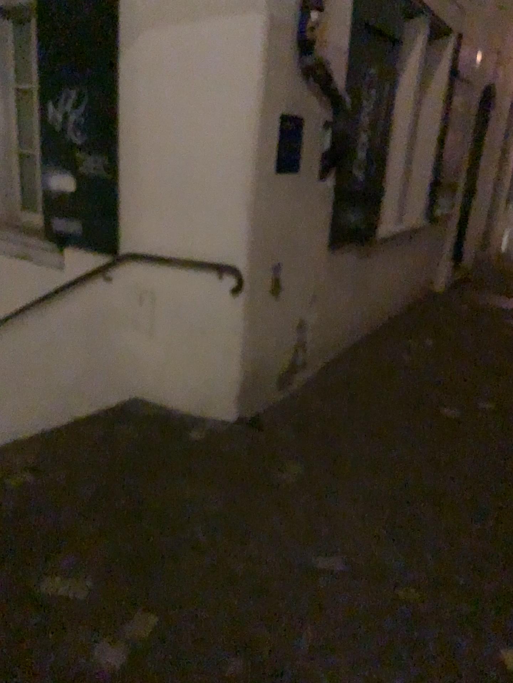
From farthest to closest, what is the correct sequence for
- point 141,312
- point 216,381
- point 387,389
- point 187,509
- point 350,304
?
1. point 350,304
2. point 387,389
3. point 141,312
4. point 216,381
5. point 187,509

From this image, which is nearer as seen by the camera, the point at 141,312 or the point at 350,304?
the point at 141,312

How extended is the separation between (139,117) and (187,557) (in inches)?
86.2

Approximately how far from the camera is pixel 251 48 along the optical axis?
258 cm

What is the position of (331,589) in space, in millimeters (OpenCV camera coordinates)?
(261, 880, 1986)

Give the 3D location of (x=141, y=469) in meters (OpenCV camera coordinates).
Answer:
(-0.53, 0.64, 2.70)

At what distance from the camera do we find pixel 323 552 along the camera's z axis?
218 centimetres

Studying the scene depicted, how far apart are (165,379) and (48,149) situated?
154 centimetres

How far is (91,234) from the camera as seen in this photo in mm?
3363

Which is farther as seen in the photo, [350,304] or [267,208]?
[350,304]

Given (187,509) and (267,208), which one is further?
(267,208)

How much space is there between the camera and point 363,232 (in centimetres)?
397

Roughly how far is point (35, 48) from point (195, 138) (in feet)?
4.28

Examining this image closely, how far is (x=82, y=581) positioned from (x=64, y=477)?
0.74 meters

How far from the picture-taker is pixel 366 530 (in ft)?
7.64

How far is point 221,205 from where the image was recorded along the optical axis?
2867mm

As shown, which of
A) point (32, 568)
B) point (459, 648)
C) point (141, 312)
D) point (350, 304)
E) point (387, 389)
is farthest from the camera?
point (350, 304)

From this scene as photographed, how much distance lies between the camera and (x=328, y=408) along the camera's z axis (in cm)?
347

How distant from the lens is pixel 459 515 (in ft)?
8.25

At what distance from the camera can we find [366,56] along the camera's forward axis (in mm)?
3441

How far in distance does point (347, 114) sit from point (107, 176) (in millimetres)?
1464

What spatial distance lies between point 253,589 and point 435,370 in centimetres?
276

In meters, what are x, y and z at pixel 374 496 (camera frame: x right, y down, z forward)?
(0.53, 0.73, 2.58)
